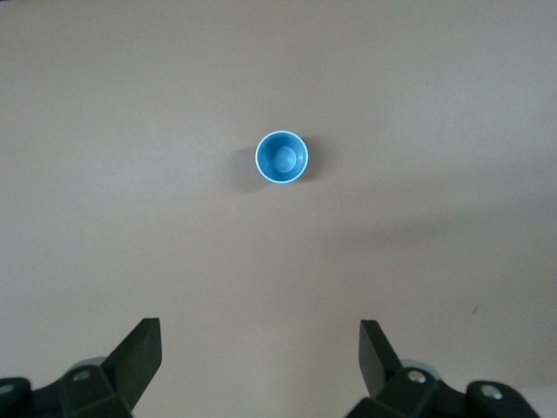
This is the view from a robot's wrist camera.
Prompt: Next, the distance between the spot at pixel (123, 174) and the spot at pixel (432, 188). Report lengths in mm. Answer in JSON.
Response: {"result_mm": 559}

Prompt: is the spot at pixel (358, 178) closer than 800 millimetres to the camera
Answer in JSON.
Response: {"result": true}

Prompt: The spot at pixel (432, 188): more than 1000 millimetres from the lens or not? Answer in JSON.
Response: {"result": false}

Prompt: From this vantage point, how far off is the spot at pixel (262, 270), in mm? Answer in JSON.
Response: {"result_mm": 624}

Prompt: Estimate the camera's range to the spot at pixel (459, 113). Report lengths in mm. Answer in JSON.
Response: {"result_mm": 584}

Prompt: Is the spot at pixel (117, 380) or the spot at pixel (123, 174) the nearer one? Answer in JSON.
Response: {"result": "spot at pixel (117, 380)"}

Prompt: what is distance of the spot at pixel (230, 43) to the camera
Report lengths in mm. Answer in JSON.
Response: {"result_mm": 580}

